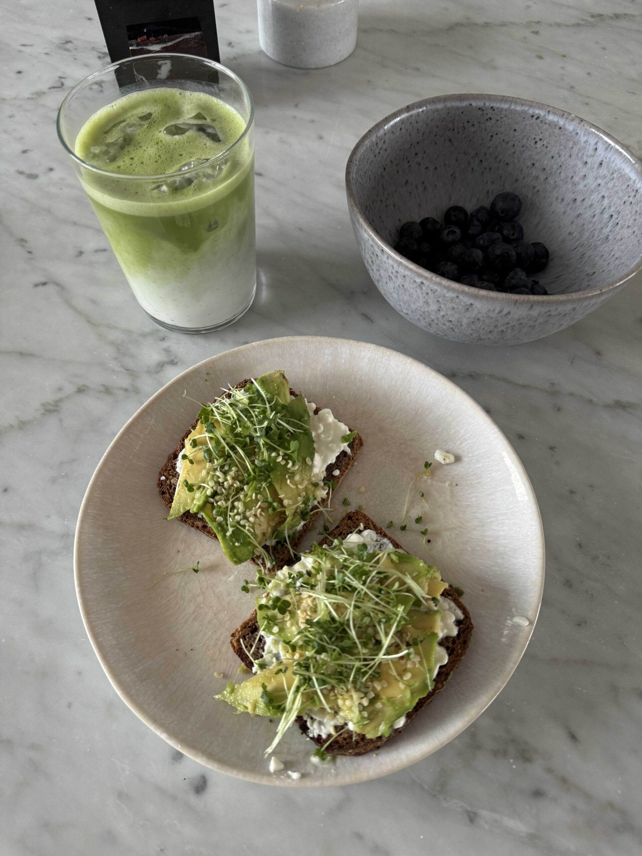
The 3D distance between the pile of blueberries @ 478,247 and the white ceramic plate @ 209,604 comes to 8.9 in.
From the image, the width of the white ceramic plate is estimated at 8.2 in.
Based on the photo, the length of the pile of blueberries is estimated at 3.1 in.
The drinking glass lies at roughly 13.9 in from the camera.
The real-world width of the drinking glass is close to 2.9 in.
